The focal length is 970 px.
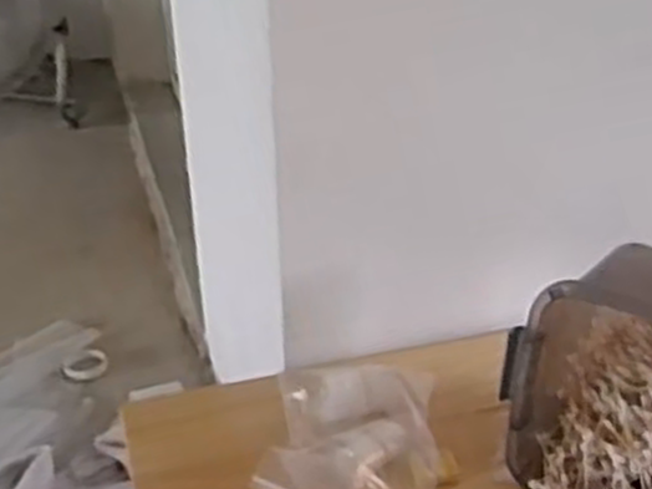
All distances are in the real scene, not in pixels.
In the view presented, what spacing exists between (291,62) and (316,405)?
1.223ft

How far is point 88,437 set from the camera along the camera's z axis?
73.38 inches

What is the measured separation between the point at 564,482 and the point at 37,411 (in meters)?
1.253

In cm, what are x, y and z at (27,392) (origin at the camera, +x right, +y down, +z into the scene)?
(-59.1, 30.6, 203.5)

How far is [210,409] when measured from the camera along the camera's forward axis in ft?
3.694

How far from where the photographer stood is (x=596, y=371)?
1048 millimetres

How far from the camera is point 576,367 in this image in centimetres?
106.8

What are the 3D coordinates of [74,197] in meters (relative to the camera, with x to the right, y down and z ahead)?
(-0.651, -0.111, 2.724)

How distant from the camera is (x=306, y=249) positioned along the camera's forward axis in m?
1.152

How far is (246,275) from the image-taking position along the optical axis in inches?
73.32

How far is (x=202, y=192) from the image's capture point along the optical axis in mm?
1906

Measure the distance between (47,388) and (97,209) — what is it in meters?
0.747

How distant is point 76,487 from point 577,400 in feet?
3.454

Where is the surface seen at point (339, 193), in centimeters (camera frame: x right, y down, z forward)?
(1.8, -5.5, 113.9)

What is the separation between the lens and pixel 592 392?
1035 millimetres

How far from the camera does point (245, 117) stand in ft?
5.582
